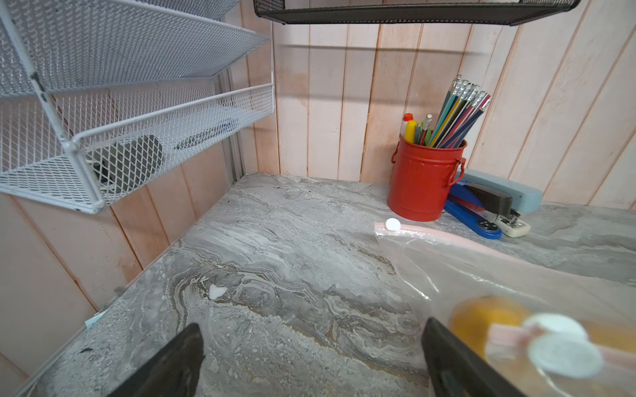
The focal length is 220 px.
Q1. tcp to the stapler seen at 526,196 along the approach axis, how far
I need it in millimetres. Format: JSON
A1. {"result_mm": 212}

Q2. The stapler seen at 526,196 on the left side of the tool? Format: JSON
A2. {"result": false}

